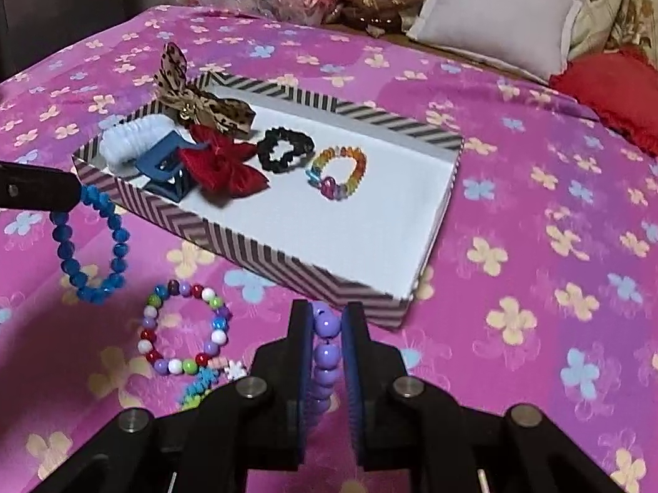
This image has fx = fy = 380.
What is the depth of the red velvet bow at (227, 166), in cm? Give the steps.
Actual span ≈ 8.0 cm
Edge pixels: (183, 149), (267, 182)
Apparent span = √((267 − 183)² + (182 − 149)²) = 90 px
Depth = focal length × actual span ÷ apparent span = 380 × 8.0 ÷ 90 = 33.8 cm
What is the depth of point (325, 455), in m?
0.18
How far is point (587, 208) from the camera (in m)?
0.35
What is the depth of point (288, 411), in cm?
7.3
